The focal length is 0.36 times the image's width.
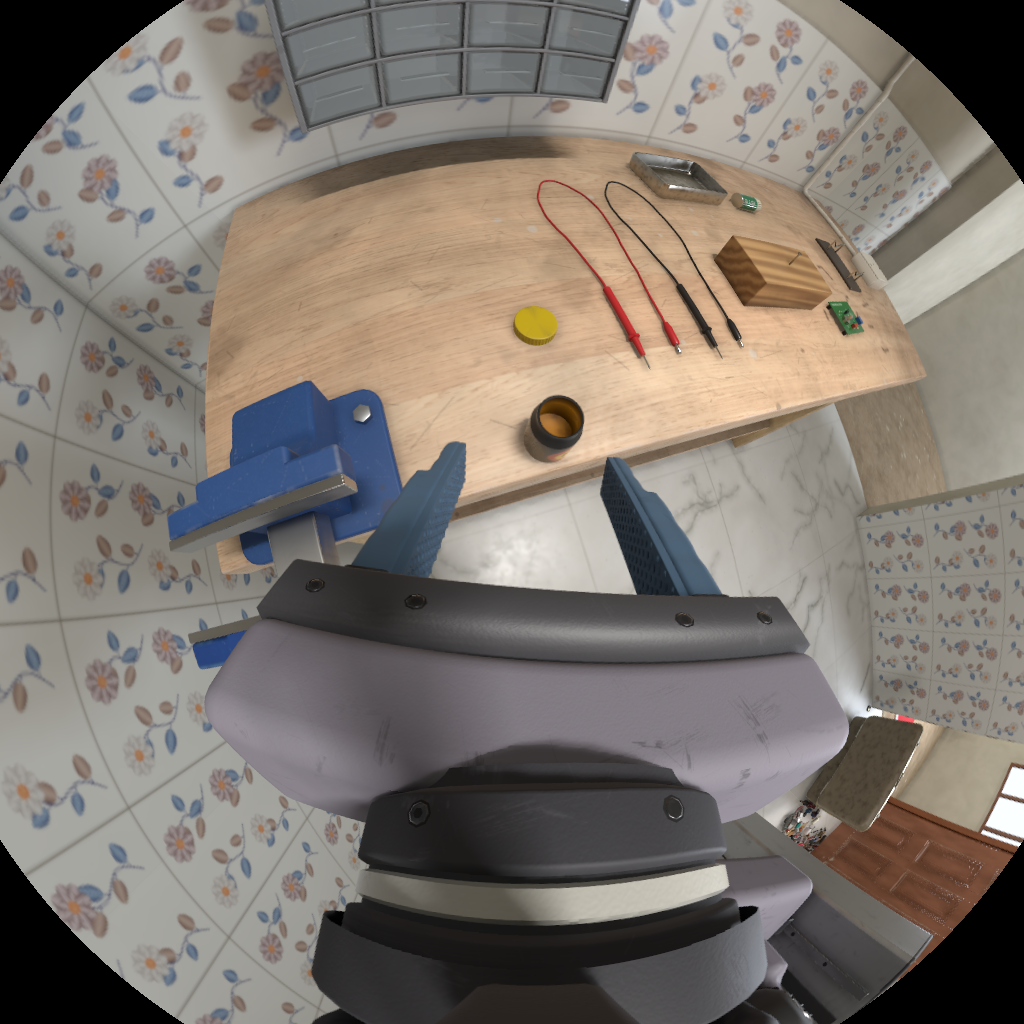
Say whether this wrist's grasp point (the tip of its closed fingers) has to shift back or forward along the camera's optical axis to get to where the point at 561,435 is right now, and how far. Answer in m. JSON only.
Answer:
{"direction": "forward", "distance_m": 0.105}

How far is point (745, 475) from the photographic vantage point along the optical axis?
4.334 feet

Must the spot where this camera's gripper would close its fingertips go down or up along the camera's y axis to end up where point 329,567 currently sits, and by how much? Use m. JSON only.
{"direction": "down", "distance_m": 0.038}

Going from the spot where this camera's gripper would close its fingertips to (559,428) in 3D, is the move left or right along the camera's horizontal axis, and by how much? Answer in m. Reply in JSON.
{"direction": "right", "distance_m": 0.028}

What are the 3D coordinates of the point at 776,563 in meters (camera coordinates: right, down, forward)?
(1.142, 0.222, 1.287)

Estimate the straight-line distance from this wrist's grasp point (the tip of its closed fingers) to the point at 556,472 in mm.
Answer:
137

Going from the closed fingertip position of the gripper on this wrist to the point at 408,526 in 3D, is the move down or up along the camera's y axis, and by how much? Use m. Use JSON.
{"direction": "down", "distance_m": 0.029}

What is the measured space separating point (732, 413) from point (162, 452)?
1076mm

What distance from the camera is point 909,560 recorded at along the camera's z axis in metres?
1.039

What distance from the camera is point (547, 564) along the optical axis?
119.7cm

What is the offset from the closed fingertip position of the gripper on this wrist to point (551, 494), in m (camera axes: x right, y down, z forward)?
(0.120, -0.034, 1.023)

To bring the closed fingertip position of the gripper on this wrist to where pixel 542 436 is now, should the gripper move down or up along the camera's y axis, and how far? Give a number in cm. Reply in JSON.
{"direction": "up", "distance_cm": 3.3}

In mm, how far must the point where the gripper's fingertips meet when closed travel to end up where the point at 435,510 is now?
86

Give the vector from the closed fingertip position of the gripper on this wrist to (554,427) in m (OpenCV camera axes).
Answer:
(0.024, -0.049, 0.105)

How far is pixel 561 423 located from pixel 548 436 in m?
0.050

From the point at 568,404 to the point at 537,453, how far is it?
5.0 cm

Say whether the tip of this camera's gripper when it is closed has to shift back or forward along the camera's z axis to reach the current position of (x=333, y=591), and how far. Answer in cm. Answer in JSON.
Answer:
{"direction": "back", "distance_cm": 13.4}

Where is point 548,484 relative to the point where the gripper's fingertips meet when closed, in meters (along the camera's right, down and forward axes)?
(0.085, -0.049, 0.772)

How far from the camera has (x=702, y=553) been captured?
125.6 centimetres

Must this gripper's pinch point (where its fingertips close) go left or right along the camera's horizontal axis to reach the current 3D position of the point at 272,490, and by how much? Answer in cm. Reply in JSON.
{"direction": "left", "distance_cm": 15.1}
